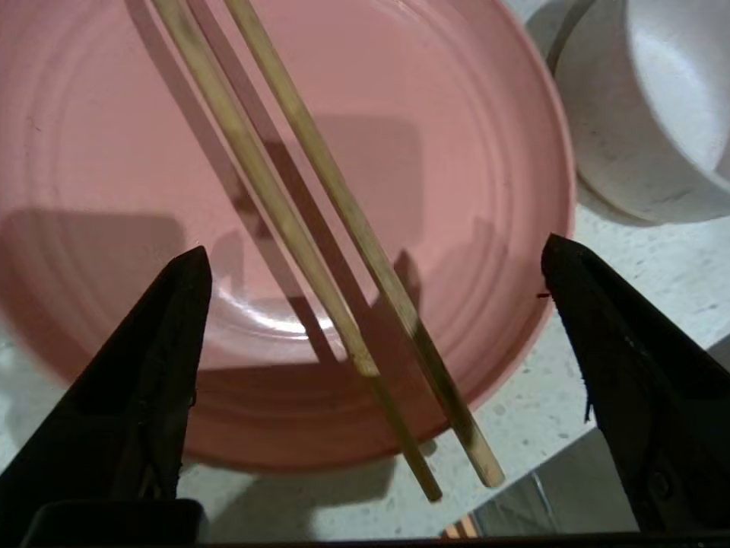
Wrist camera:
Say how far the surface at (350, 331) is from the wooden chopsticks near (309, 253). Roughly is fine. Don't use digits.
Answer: Thirty-one millimetres.
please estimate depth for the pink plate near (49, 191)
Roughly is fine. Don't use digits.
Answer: One hundred fifty-six millimetres.
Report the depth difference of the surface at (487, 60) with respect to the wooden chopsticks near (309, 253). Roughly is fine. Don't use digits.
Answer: Thirty-eight millimetres.
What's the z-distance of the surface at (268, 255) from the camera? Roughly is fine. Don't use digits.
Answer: One hundred eighty millimetres.
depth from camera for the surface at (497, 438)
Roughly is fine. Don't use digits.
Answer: Two hundred four millimetres.
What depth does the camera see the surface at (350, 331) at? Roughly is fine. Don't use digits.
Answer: One hundred seventy-two millimetres.
